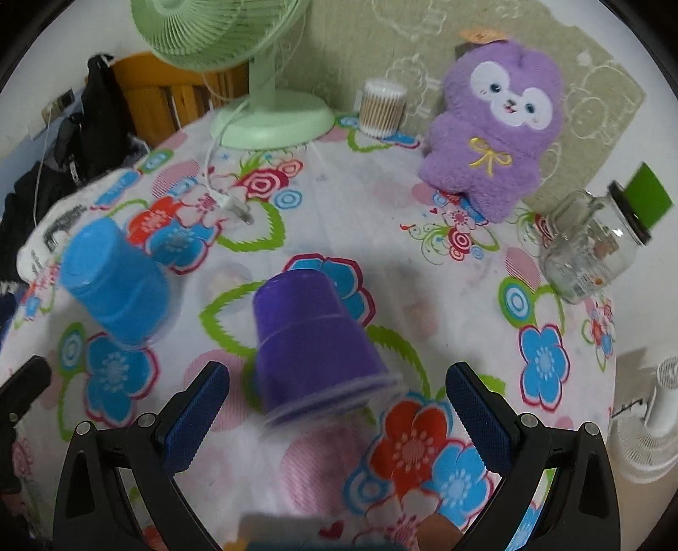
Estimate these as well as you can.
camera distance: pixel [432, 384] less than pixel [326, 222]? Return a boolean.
true

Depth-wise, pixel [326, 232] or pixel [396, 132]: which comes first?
pixel [326, 232]

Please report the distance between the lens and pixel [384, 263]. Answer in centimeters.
21.0 cm

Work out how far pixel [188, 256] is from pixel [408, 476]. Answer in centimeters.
23.7 cm

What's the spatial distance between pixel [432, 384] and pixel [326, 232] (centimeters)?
14.7 cm

